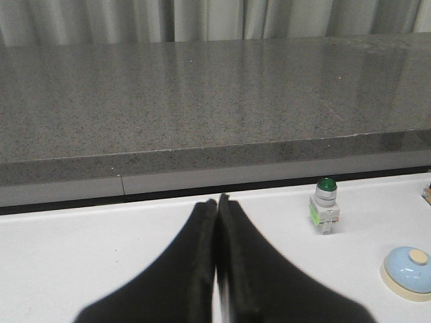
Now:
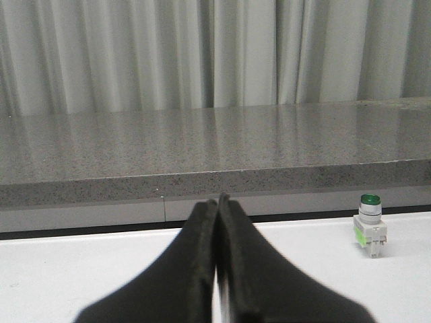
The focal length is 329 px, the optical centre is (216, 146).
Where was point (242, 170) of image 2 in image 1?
[202, 148]
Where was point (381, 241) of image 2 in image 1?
[333, 221]
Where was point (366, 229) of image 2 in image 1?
[320, 212]
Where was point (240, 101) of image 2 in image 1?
[204, 34]
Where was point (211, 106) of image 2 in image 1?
[171, 40]
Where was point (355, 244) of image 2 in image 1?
[309, 218]
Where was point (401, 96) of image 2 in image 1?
[371, 31]
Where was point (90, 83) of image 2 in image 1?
[28, 10]
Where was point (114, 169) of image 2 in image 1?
[62, 144]
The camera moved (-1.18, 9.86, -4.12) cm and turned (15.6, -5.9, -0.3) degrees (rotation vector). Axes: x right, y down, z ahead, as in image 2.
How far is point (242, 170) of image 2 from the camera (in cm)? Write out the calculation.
Same point in image 1: (202, 148)
Lens distortion: small
Without the rotation = (202, 148) rotated by (-15.6, 5.9, 0.3) degrees = (236, 240)
Shift in y = 240 - 170 = 70 px
Pixels from centre = 240 - 146 = 94 px
Depth = (focal length * move down - pixels from centre * move ahead) / shift = (329 * 9.86 - 94 * (-4.12)) / 70 = (3243.94 - (-387.28)) / 70 = 3631.22 / 70 = 51.9 cm
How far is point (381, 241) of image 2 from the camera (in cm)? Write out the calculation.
Same point in image 1: (333, 221)
Lens distortion: small
Without the rotation = (333, 221) rotated by (-15.6, 5.9, 0.3) degrees = (388, 332)
Shift in y = 332 - 241 = 91 px
Pixels from centre = 332 - 146 = 186 px
Depth = (focal length * move down - pixels from centre * move ahead) / shift = (329 * 9.86 - 186 * (-4.12)) / 91 = (3243.94 - (-766.32)) / 91 = 4010.26 / 91 = 44.1 cm
